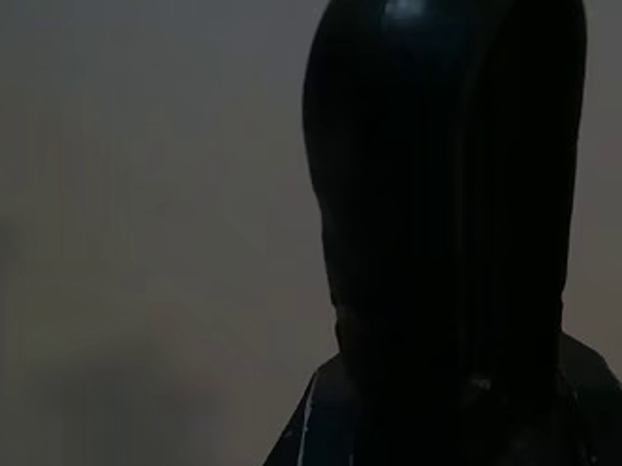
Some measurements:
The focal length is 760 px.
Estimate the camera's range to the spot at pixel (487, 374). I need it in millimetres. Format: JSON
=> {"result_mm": 64}
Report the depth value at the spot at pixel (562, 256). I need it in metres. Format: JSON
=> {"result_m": 0.067}
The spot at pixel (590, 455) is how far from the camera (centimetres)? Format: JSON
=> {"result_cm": 7.1}
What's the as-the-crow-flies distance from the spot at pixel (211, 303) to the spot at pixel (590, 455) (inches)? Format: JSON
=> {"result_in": 18.0}
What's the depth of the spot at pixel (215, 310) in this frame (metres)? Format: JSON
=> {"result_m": 0.520}
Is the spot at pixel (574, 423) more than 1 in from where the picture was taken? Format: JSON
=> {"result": true}
